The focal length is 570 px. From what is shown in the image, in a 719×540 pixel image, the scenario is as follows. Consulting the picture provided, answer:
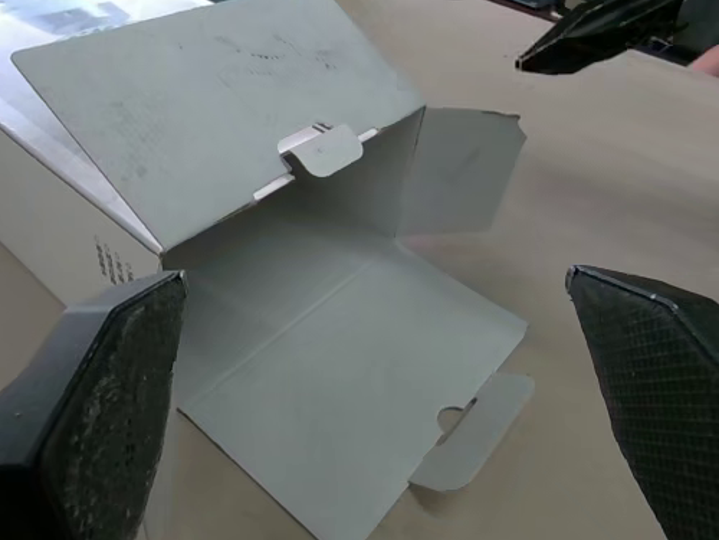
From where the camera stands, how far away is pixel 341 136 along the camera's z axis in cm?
22.3

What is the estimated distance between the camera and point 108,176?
0.554ft

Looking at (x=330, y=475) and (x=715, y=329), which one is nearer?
(x=715, y=329)

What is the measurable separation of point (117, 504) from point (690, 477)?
0.070 meters

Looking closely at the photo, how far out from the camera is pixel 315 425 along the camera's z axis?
0.223 m

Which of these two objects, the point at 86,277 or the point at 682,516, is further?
the point at 86,277

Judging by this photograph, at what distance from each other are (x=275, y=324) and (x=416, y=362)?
0.216 ft

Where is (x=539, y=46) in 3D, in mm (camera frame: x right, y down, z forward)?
(73, -91, 227)

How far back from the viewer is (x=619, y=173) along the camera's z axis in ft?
1.351

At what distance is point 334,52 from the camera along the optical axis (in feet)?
0.830

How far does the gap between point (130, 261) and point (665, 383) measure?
0.157 meters

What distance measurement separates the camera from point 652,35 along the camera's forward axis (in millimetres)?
234

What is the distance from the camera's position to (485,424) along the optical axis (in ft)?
0.775

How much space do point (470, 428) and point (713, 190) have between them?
31.1cm

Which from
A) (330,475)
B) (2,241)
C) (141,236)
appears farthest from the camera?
(2,241)

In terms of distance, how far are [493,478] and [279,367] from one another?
0.096 metres

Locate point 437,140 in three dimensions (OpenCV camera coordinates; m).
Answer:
(0.038, -0.063, 0.272)

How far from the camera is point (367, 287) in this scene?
28.5 cm

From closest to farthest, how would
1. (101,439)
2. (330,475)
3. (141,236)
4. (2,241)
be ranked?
(101,439) → (141,236) → (330,475) → (2,241)

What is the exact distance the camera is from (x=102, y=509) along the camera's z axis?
0.065m

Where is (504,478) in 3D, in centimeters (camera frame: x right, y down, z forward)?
(5.5, 8.0, 21.9)

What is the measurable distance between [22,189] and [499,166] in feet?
0.722
